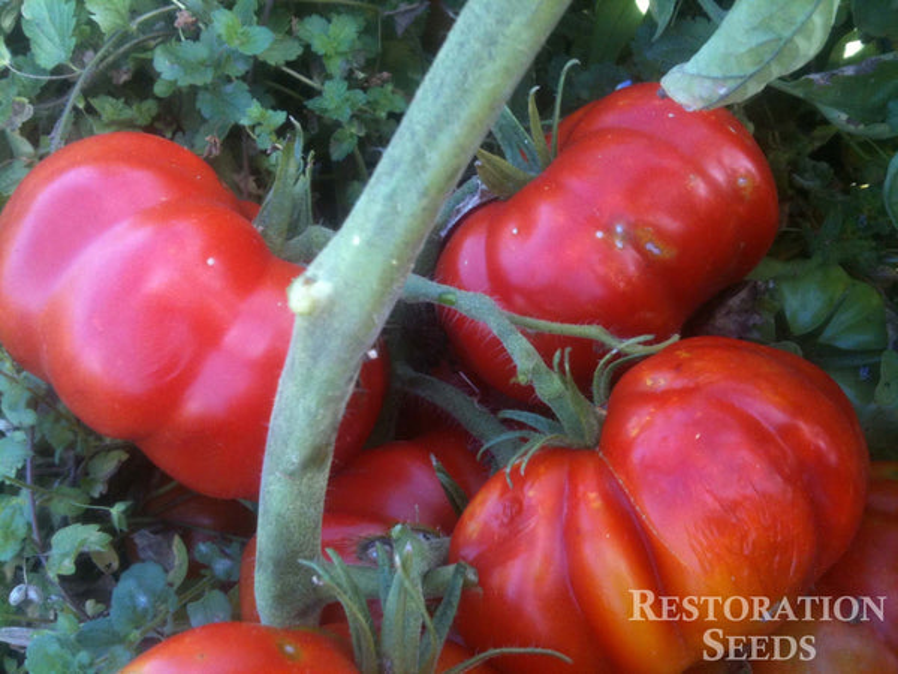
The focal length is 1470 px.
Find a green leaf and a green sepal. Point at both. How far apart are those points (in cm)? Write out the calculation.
Green leaf: at (810, 295), depth ≈ 40.4 cm
Green sepal: at (500, 174), depth ≈ 39.0 cm
Difference across the image ≈ 9.2 cm
Depth difference = 40.4 - 39.0 = 1.4 cm
Straight-line distance = √(difference across the image² + depth difference²) = √(9.2² + 1.4²) = 9.3 cm
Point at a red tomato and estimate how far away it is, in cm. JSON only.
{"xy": [615, 231], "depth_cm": 37.1}
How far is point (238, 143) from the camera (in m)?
0.445
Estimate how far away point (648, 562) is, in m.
0.324
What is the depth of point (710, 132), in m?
0.380
